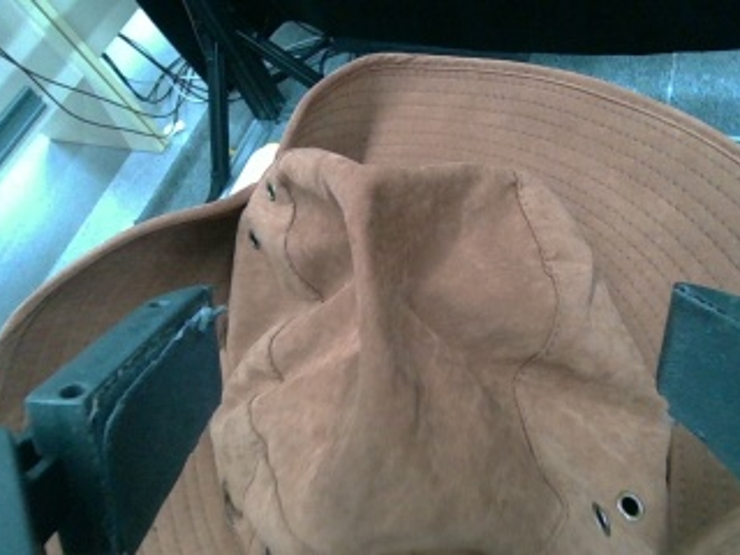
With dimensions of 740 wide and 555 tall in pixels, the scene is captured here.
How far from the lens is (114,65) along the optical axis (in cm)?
152.3

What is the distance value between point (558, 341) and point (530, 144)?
155mm

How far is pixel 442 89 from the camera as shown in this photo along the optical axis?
0.296 metres

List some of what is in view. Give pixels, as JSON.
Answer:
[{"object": "hat", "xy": [415, 348]}]

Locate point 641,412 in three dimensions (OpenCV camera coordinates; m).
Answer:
(0.091, 0.045, 0.164)

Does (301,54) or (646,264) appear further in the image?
(301,54)

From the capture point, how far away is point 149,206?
5.134ft

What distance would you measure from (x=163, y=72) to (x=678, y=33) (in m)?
1.475

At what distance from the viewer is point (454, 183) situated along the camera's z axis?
0.536 ft

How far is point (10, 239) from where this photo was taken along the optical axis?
167.6 cm

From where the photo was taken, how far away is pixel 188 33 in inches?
51.16

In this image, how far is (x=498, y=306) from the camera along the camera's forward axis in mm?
159

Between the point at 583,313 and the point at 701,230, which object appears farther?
the point at 701,230

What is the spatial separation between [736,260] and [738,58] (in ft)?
4.436

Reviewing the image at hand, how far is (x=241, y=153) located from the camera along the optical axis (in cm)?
154.9

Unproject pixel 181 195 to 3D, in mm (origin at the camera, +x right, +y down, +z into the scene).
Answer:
(-574, -251, 1549)

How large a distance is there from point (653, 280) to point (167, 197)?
1544mm

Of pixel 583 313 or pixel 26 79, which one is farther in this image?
pixel 26 79
